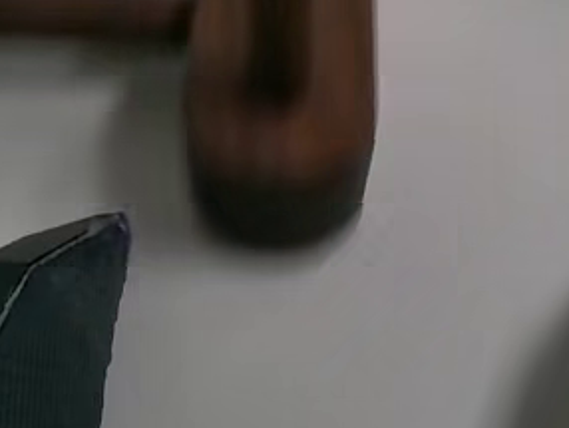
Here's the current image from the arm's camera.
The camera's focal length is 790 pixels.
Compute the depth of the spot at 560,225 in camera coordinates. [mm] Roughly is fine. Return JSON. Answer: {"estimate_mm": 106}
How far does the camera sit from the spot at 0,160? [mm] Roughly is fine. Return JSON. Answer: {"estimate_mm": 109}
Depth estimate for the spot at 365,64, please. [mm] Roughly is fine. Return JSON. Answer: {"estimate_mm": 100}
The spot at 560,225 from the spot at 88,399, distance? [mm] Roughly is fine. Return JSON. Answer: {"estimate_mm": 64}
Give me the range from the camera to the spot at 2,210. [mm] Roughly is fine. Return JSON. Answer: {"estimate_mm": 105}
